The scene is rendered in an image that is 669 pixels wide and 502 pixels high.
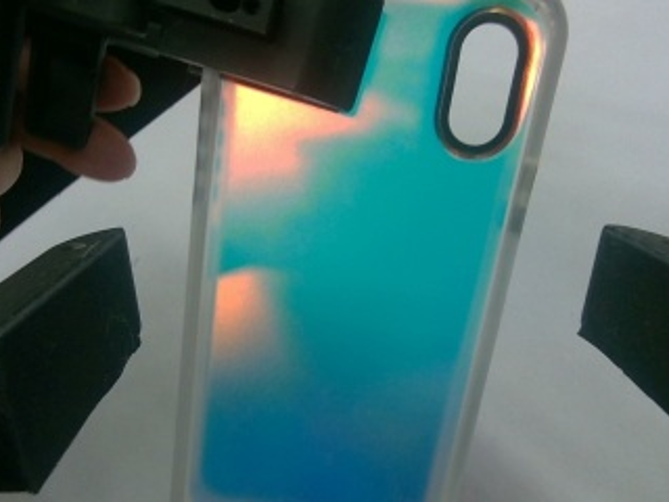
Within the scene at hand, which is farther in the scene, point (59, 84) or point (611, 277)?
point (59, 84)

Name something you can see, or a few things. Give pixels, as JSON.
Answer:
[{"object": "case", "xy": [356, 314]}]

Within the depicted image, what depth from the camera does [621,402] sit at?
0.16 metres

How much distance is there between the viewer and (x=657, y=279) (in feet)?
0.23

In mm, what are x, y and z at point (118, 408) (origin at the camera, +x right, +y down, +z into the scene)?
(-113, 82, 234)

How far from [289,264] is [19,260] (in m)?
0.34

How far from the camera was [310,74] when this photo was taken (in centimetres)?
8.5

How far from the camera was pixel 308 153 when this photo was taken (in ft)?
0.33

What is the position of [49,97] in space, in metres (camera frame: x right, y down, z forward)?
(-0.070, -0.038, 0.110)

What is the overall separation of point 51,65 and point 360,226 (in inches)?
3.21

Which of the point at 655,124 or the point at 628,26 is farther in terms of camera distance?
the point at 628,26

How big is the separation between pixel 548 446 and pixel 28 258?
371 millimetres

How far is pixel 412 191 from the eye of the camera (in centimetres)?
10.3

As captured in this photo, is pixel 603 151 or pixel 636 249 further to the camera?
pixel 603 151

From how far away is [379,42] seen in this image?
97 mm

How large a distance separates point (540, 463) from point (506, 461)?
11 mm

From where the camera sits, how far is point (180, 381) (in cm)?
23.0

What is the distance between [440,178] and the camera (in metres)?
0.10
